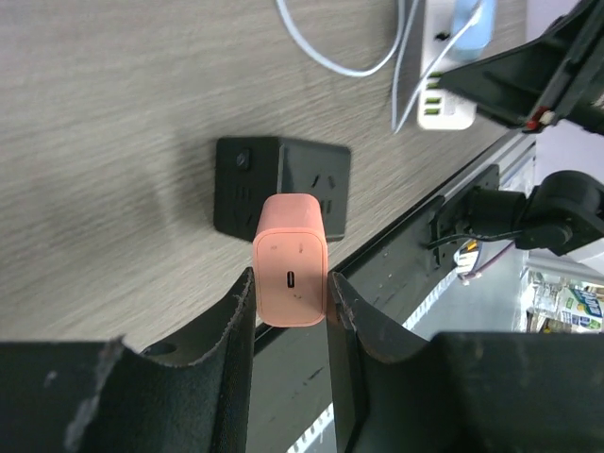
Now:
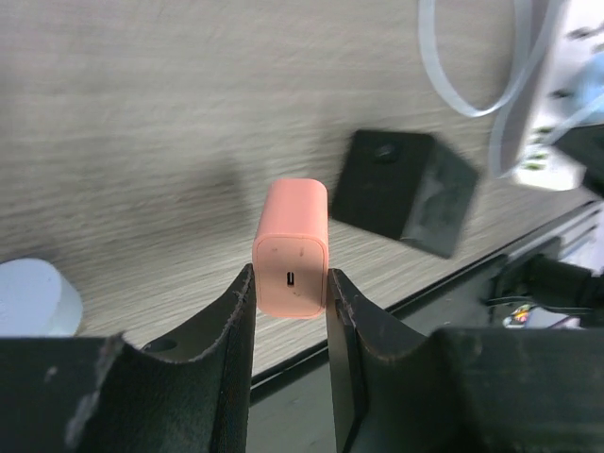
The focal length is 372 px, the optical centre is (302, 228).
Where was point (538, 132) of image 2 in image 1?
[429, 78]
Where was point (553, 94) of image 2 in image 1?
[436, 38]
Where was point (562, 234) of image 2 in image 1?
[498, 161]
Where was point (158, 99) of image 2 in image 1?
out of view
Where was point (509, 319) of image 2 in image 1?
[458, 254]
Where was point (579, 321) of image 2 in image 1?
[515, 242]
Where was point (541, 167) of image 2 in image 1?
[438, 111]
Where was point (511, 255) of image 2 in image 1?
[447, 194]
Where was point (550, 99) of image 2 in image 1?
[434, 43]
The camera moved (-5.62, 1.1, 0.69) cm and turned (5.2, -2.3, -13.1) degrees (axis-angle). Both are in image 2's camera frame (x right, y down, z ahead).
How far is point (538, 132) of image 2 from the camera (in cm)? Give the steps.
In image 1: (429, 78)
Lens distortion: small
Corrected for the turn = (429, 78) rotated by (-5.2, 2.3, 13.1) degrees = (469, 147)
Parallax in x = 469 - 538 = -69 px
Pixels from centre = 469 - 302 = 167 px
Depth = (focal length × move right - pixels from centre × move ahead) / parallax = (372 × (-5.62) - 167 × 0.69) / (-69) = (-2090.64 - 115.23) / (-69) = -2205.87 / (-69) = 32.0 cm
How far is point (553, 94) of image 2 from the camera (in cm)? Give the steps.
In image 1: (436, 38)
Lens distortion: small
Corrected for the turn = (436, 38) rotated by (-5.2, 2.3, 13.1) degrees = (483, 111)
Parallax in x = 483 - 553 = -70 px
Pixels from centre = 483 - 302 = 181 px
Depth = (focal length × move right - pixels from centre × move ahead) / parallax = (372 × (-5.62) - 181 × 0.69) / (-70) = (-2090.64 - 124.89) / (-70) = -2215.53 / (-70) = 31.7 cm
